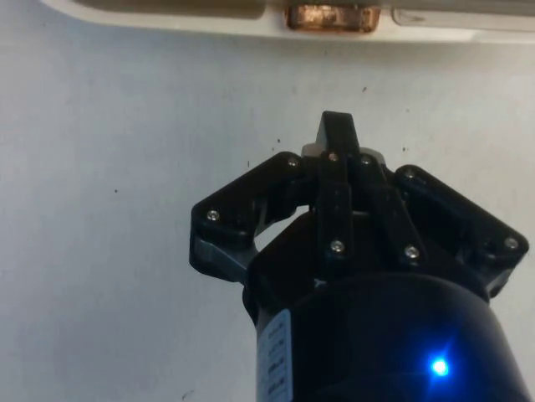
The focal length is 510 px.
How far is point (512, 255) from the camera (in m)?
0.152
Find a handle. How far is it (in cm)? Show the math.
Position in the image: (333, 17)
Edges: (287, 17), (378, 20)
Span in pixels = √((378 − 287)² + (20 − 17)²) = 91 px
True span ≈ 4.3 cm
Depth = focal length × true span / span in pixels = 510 × 4.3 / 91 = 24.1 cm
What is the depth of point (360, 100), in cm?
40.1
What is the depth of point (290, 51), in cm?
38.8
